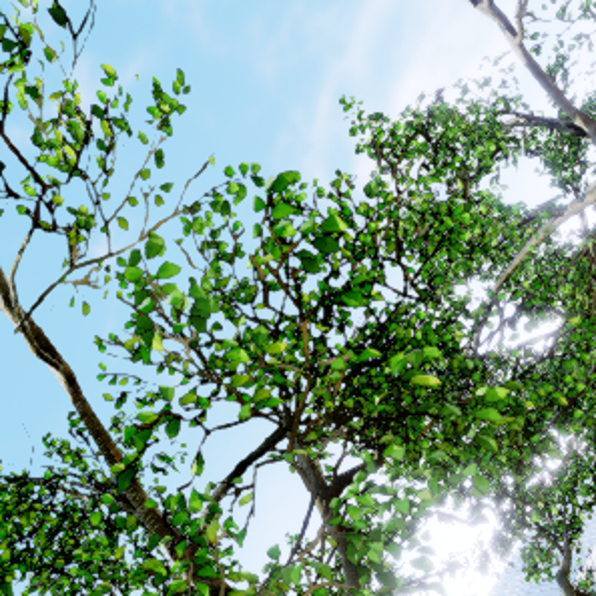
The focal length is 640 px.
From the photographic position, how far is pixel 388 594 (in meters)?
3.84

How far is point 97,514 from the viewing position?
4.30 metres

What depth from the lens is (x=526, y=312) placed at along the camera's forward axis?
8.00 metres

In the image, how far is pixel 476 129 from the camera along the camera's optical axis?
13.8 metres

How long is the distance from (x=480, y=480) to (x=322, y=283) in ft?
13.2

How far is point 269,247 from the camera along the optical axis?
724cm

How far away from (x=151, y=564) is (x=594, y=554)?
2311 centimetres

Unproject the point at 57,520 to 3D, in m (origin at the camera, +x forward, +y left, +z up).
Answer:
(8.03, 3.19, -2.97)

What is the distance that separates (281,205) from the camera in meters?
3.30

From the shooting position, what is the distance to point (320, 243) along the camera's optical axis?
323cm

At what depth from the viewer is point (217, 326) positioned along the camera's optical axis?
6.57 metres

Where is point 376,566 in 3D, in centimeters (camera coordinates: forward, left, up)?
(360, -46, -159)

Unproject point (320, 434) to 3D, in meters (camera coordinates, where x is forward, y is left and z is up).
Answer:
(8.16, -0.27, -1.81)

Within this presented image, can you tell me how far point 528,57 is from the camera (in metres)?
13.3

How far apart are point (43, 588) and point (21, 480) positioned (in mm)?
2004
